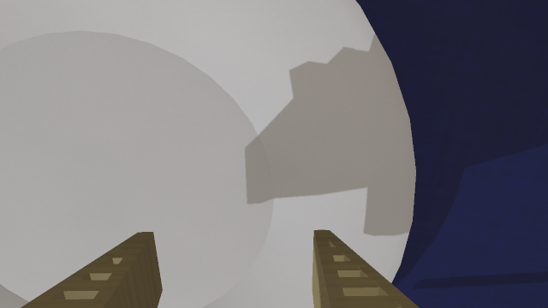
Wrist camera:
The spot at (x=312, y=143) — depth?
0.101 m.

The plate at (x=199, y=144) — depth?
0.106 m.

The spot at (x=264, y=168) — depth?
0.109 m.

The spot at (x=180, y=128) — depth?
0.104 m.

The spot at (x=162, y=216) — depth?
0.114 m.

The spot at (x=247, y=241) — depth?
0.119 m.

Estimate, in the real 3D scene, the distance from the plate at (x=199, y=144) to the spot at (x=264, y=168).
0.019 m.

